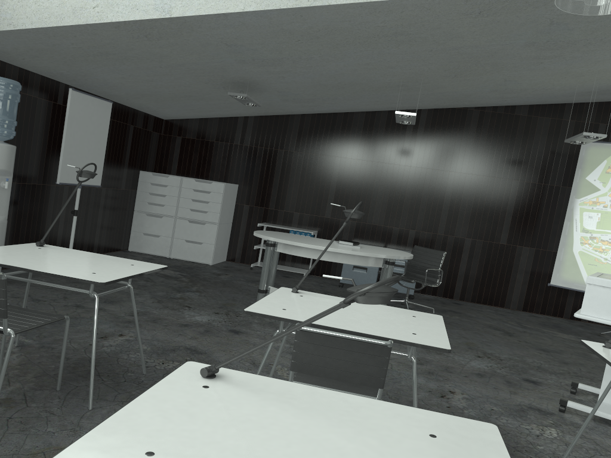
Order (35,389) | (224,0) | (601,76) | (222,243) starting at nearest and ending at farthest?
(35,389), (224,0), (601,76), (222,243)

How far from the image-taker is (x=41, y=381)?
9.32 ft

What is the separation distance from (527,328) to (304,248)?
3.06 meters

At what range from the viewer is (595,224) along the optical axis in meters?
6.27

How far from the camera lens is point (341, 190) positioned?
762cm

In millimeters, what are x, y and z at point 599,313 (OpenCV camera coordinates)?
(1888, 545, 3392)

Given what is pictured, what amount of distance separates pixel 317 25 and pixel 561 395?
3.29 meters

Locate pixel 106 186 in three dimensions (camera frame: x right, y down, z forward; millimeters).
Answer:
(-2574, -552, 6843)

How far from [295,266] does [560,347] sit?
3.70 m

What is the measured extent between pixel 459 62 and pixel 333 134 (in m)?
2.82

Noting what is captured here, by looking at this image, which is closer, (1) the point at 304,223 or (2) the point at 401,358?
(2) the point at 401,358

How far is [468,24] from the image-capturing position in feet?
13.1

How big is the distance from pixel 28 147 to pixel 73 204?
3.38 ft

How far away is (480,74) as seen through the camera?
550cm

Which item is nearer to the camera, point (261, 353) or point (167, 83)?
point (261, 353)

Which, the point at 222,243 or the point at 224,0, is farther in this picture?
the point at 222,243

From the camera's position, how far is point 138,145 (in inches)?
294

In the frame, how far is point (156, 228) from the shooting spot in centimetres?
753

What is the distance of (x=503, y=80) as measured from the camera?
18.9ft

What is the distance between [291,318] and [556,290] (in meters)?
5.98

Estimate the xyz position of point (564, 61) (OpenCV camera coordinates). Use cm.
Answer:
(244, -159, 500)

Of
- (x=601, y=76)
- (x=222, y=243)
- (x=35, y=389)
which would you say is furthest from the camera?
(x=222, y=243)

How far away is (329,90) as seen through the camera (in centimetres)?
620
